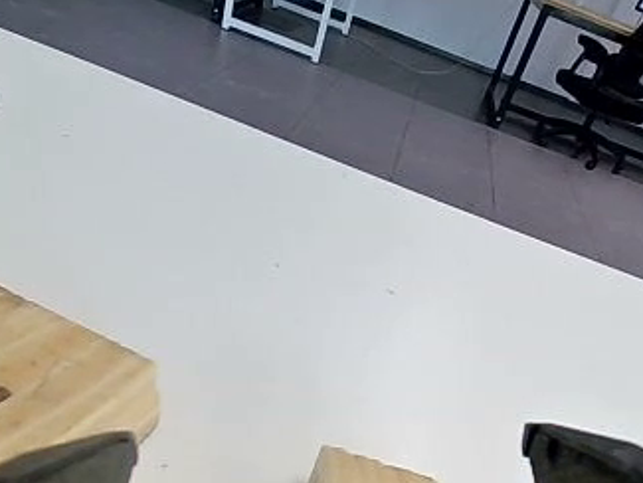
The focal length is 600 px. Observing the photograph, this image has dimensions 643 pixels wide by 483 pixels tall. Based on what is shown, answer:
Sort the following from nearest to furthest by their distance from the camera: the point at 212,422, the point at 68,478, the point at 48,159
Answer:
1. the point at 68,478
2. the point at 212,422
3. the point at 48,159

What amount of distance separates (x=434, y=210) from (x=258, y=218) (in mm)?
119

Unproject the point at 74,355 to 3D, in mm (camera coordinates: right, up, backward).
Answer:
(-65, -30, -159)

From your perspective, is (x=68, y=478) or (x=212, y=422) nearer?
(x=68, y=478)

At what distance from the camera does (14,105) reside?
33.6 centimetres

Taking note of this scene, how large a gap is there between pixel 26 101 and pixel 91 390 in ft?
0.791

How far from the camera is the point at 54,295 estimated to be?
21.7 centimetres

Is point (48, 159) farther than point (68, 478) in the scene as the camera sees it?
Yes

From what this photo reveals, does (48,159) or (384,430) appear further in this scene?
(48,159)

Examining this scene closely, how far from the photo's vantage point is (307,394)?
0.202m

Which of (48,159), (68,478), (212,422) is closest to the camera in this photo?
(68,478)

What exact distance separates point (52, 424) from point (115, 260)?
0.115 meters

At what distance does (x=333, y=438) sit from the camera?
0.609 feet

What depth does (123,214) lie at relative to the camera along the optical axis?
27.5 centimetres

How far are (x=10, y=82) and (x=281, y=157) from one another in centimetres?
14.9

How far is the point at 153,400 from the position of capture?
0.165 m

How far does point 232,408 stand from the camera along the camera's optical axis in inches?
7.38

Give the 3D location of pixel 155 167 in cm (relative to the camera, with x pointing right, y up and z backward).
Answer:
(-8.3, 3.5, -32.1)

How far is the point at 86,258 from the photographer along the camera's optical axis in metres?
0.242

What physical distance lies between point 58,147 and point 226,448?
198 mm

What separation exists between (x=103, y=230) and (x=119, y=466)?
0.600 ft

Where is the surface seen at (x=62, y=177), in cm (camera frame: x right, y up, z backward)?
(-11.6, 2.7, -28.8)

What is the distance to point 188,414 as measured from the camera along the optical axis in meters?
0.180
